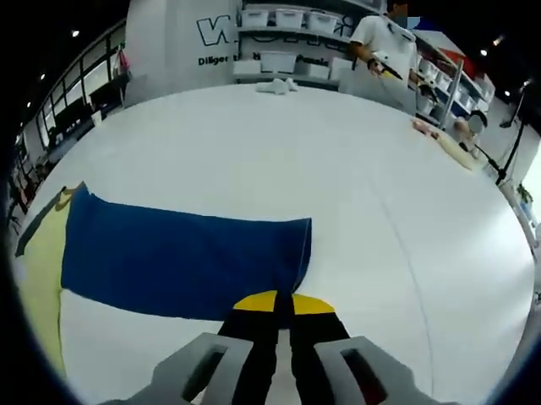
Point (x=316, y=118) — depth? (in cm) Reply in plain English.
Somewhere near 37.9cm.
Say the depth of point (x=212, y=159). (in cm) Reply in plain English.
It's about 23.4cm away.
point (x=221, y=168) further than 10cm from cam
Yes
